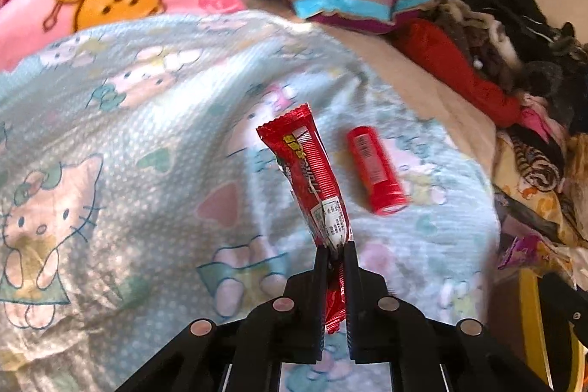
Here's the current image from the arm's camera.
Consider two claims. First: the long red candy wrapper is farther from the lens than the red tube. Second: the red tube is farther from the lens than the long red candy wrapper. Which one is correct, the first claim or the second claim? the second claim
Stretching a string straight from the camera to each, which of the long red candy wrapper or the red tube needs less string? the long red candy wrapper
